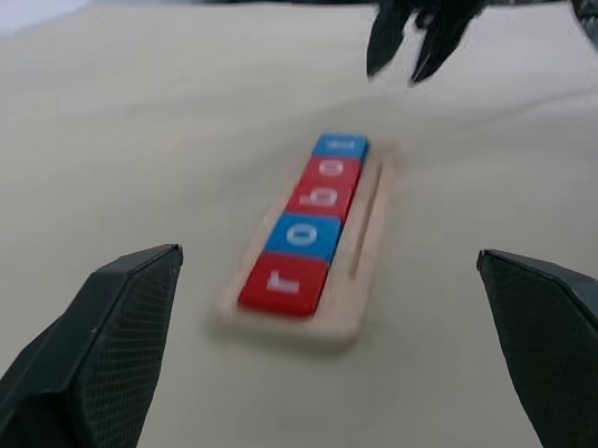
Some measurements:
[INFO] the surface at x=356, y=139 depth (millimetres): 302
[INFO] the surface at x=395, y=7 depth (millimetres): 297
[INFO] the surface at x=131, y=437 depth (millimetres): 71
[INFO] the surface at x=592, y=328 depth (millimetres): 65
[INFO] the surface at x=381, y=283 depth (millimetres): 205
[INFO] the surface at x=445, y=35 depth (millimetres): 288
